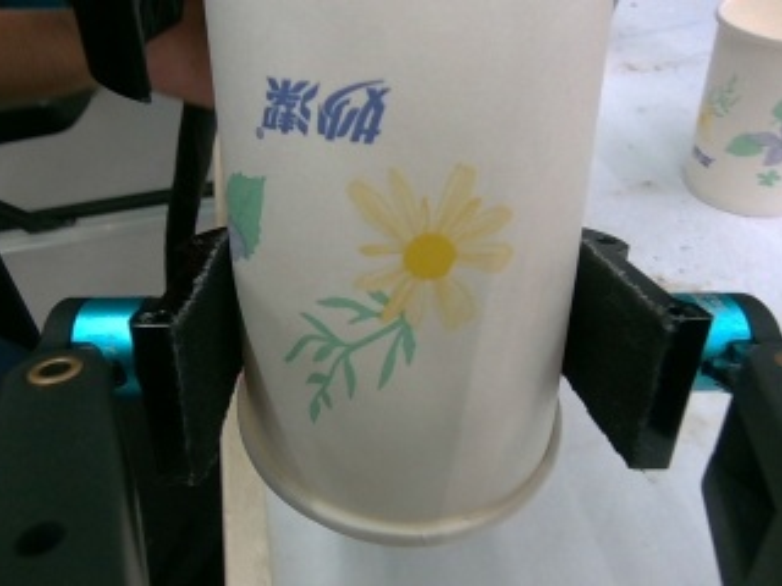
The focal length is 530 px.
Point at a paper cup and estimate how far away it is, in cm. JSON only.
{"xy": [411, 184], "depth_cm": 7.1}
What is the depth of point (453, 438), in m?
0.085
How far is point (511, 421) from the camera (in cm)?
8.9
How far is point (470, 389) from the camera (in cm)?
8.3
